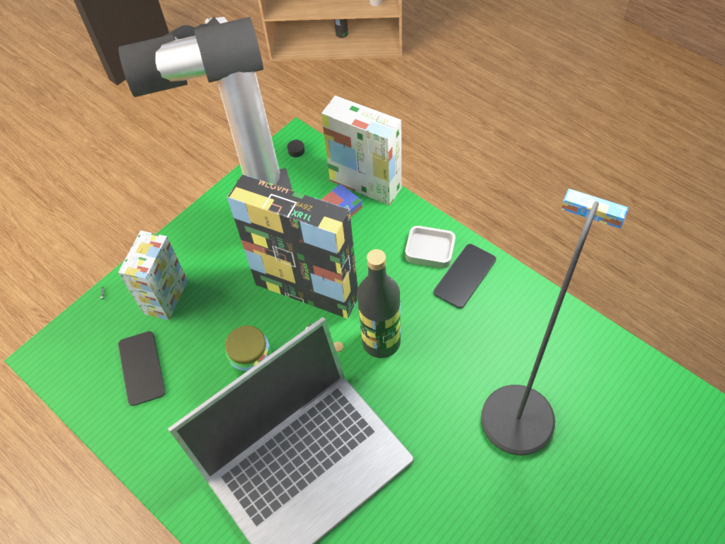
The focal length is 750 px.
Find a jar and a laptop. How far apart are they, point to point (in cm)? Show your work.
Jar: at (246, 348), depth ≈ 137.8 cm
Laptop: at (292, 444), depth ≈ 136.4 cm
Offset in the image plane ≈ 19.2 cm
Depth offset = 137.8 - 136.4 = 1.4 cm
Total distance = √(offset in the image plane² + depth offset²) = √(19.2² + 1.4²) = 19.3 cm
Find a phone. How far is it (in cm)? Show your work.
Location: (141, 368)
Edge pixels: (122, 372), (159, 364)
Size in the image = √((159 - 122)² + (372 - 364)²) = 38 px
Real size ≈ 7.2 cm
Distance = focal length × real size / size in the image = 750 × 7.2 / 38 = 142.1 cm
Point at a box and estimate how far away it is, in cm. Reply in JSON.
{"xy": [153, 275], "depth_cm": 141.8}
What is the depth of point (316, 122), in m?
2.911
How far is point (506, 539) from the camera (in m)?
1.270
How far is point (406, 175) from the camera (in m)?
2.751
